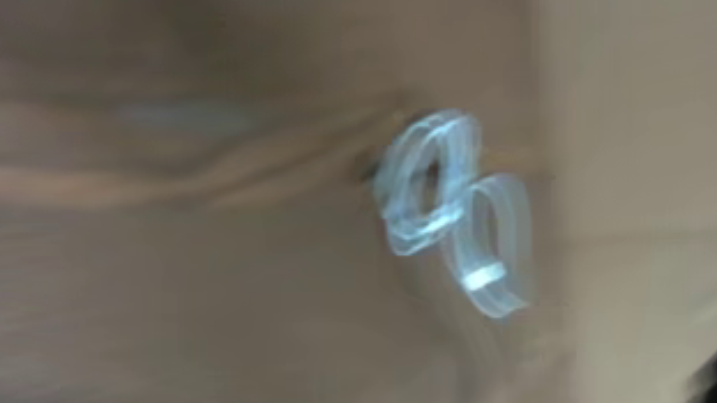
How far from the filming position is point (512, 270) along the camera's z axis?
27.87 inches

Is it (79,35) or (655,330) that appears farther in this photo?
(655,330)

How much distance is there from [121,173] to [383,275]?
0.214 m

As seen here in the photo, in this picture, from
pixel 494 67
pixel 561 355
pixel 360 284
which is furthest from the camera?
pixel 561 355

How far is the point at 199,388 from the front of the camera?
0.391m

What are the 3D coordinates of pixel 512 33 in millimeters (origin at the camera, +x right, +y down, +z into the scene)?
(160, -173, 773)

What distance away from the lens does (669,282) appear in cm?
74.0

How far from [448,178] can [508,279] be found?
5.28 inches

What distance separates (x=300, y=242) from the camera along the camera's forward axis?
1.539 feet

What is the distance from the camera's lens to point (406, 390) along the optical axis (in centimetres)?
53.7

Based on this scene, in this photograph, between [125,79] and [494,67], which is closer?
[125,79]

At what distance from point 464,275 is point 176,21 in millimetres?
318

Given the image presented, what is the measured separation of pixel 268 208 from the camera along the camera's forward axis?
0.449 m

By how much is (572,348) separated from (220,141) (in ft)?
1.710

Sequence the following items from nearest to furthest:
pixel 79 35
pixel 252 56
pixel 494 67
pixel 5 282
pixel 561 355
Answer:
pixel 5 282 → pixel 79 35 → pixel 252 56 → pixel 494 67 → pixel 561 355

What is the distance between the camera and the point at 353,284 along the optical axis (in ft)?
1.652

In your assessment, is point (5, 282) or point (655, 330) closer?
point (5, 282)

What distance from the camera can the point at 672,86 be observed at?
734 mm

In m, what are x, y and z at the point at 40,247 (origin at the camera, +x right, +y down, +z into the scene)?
(-0.128, 0.020, 0.338)

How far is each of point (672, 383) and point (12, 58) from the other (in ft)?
2.182

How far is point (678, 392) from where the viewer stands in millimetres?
738

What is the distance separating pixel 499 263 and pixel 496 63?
198 millimetres

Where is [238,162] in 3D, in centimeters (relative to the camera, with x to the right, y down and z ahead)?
(-6.3, -2.1, 43.6)
